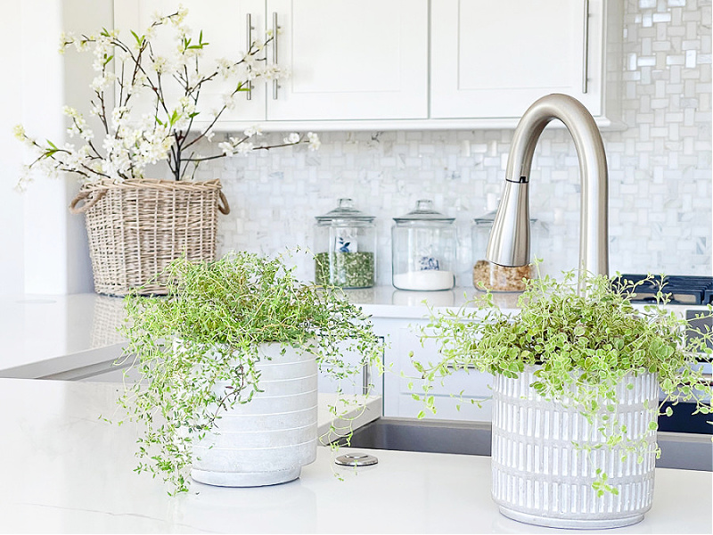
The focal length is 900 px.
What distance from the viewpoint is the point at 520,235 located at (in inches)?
40.4

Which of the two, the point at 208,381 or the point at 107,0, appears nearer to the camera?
the point at 208,381

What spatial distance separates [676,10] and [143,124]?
1751mm

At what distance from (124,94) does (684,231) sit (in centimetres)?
192

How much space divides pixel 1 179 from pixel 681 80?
95.2 inches

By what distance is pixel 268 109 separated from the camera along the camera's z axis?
293 cm

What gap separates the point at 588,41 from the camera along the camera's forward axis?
2592mm

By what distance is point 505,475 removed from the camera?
0.83m

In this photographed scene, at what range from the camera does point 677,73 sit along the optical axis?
2885mm

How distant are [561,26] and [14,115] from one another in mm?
2020

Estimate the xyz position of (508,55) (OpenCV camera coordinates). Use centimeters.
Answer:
(45, -63, 268)

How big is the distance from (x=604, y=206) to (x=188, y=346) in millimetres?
472

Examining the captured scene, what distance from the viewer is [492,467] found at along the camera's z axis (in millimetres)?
853

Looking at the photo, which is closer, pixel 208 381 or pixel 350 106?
pixel 208 381

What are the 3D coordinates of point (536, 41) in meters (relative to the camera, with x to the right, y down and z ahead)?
(0.53, -0.66, 2.65)

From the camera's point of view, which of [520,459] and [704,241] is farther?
[704,241]

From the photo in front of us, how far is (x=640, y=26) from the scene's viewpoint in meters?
2.90

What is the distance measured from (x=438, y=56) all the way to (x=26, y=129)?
139 cm

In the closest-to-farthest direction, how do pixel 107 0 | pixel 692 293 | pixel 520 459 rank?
pixel 520 459
pixel 692 293
pixel 107 0

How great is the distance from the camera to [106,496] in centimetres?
91

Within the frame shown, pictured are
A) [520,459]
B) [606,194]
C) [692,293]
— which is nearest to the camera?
[520,459]

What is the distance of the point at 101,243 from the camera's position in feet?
9.62

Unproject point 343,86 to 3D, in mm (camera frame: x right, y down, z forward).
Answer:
(-41, -570, 2846)
